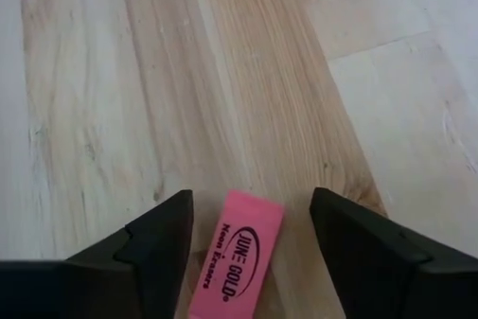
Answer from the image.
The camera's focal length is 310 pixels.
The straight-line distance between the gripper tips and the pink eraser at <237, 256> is 2.0 cm.
